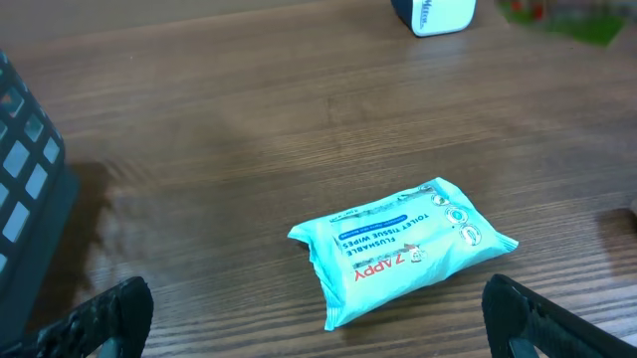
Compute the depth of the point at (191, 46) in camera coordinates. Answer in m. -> Around 0.475 m.
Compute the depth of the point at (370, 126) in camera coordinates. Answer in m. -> Around 0.331 m.
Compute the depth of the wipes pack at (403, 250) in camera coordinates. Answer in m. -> Around 0.202 m.
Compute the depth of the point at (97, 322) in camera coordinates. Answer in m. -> Around 0.071 m.
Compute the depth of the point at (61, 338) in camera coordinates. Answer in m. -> Around 0.062 m.
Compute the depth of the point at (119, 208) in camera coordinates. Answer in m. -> Around 0.286 m.
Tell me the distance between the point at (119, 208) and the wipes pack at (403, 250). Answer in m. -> Roughly 0.246 m in a straight line.
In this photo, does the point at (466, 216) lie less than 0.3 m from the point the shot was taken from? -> Yep
